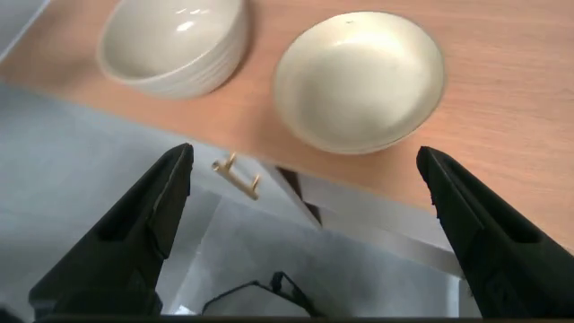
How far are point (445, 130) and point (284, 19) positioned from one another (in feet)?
0.734

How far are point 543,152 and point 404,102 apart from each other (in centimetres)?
10.8

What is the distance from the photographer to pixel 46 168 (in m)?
0.531

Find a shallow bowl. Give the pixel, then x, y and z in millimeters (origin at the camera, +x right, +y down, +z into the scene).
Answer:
[359, 81], at (71, -77, 286)

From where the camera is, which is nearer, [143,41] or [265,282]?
[143,41]

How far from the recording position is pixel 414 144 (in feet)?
0.813

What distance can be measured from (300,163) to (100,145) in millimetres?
519

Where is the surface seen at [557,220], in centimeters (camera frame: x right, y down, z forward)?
(18.7, 4.1, 20.2)

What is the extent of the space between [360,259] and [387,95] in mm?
752

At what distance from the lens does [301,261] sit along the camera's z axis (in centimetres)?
96.6

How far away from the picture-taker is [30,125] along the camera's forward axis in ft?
1.607

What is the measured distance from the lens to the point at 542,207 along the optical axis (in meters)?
0.207

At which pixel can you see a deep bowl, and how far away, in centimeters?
(170, 40), 32.6 centimeters

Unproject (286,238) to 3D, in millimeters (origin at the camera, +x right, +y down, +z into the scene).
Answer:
(2, 263, 1004)

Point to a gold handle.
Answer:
(236, 180)

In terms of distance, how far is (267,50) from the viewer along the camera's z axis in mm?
335

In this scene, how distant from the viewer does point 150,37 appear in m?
0.322

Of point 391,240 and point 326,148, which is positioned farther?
point 391,240

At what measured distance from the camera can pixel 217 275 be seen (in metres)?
1.047

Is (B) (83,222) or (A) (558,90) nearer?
(A) (558,90)
